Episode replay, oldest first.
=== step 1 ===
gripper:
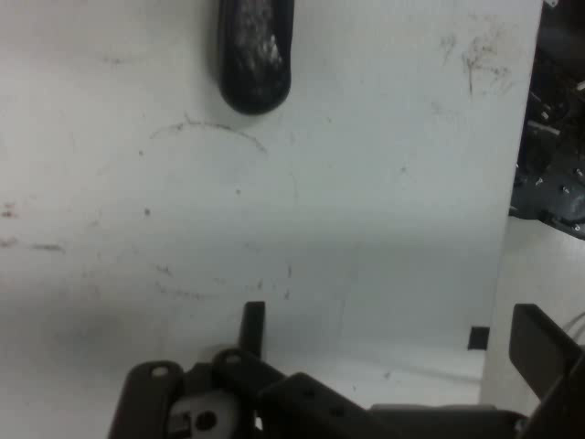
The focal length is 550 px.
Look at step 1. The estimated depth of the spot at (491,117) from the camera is 32.0 cm.
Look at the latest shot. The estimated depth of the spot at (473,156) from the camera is 32.5 cm.
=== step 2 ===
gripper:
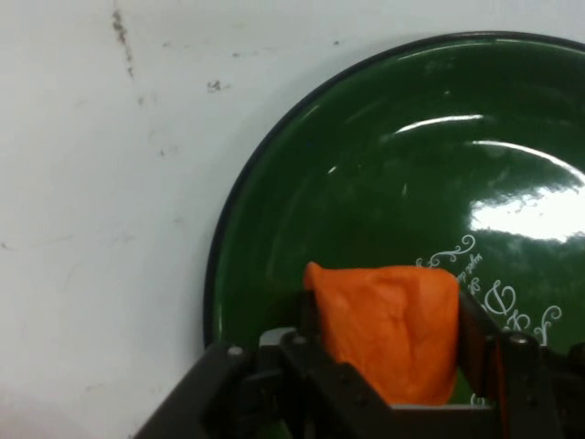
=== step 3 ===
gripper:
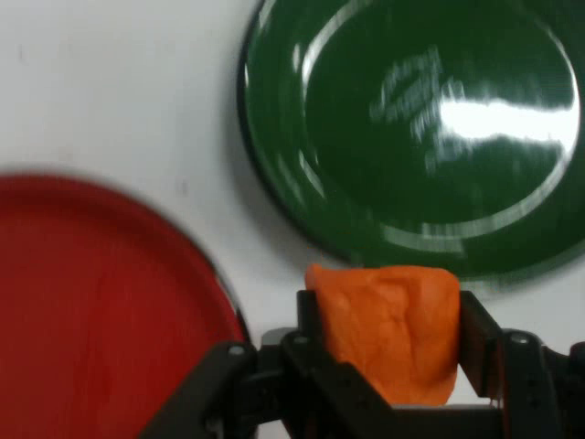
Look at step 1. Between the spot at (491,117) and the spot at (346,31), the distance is 10.0 cm.
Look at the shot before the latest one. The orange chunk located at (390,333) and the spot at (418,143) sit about 10.9 cm from each other.
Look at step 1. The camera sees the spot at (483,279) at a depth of 35.8 cm.
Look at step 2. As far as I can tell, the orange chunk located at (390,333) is 17.4 cm from the camera.
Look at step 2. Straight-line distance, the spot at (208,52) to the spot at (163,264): 10.6 cm.
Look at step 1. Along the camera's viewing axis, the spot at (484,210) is 34.1 cm out.
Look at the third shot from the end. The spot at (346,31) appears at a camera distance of 28.8 cm.
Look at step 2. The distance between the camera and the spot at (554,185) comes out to 24.6 cm.
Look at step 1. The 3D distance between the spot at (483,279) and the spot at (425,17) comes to 16.8 cm.
